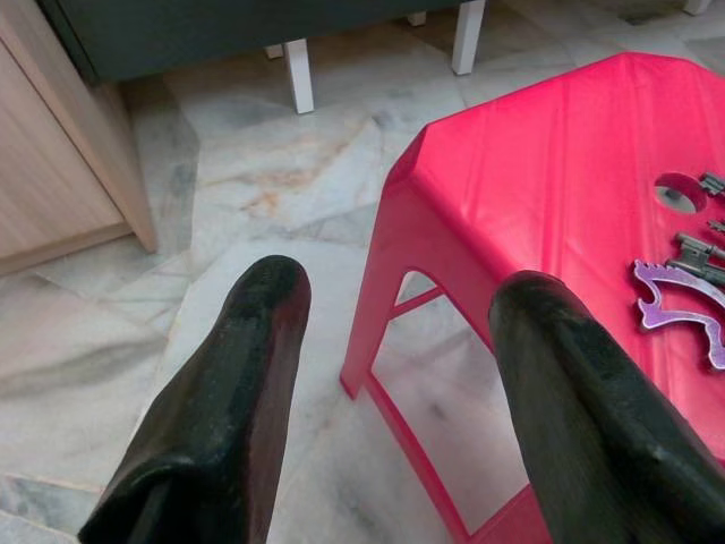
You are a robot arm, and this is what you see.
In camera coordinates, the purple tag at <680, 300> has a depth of 0.22 m.
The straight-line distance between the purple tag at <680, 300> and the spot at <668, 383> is 0.05 m.
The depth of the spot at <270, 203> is 0.87 m.
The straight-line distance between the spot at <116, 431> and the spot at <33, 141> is 0.40 m.
